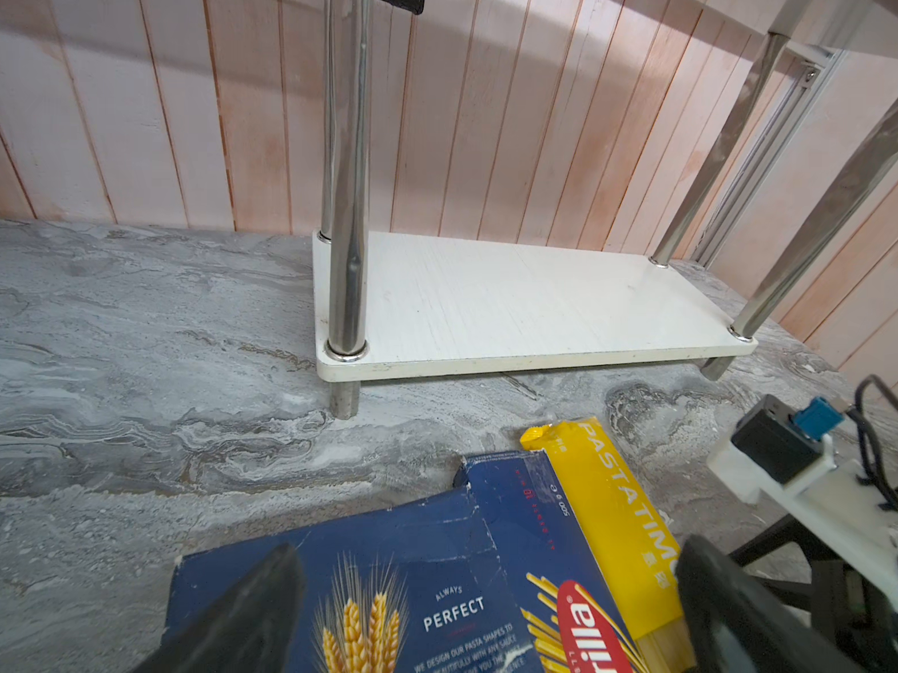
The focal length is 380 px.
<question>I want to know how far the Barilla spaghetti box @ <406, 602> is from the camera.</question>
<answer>In camera coordinates, the Barilla spaghetti box @ <406, 602> has a depth of 166 mm.</answer>
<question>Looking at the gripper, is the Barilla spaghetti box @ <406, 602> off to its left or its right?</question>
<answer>From the hand's current position, the Barilla spaghetti box @ <406, 602> is to the left.</answer>
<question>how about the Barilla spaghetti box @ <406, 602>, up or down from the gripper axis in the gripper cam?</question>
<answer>In this camera frame, the fingers aim at the Barilla spaghetti box @ <406, 602> once they move down.</answer>
